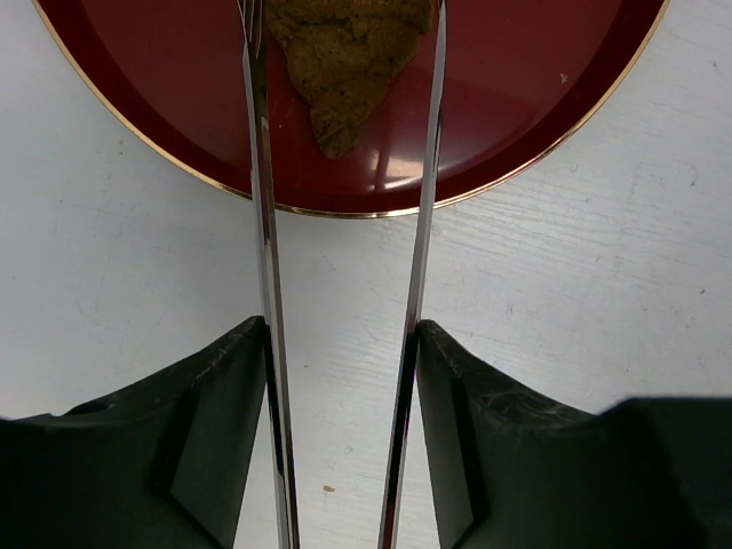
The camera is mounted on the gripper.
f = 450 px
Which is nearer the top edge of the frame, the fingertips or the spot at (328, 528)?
the fingertips

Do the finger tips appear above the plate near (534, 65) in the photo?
no

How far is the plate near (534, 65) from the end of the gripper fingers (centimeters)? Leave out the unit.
17.5

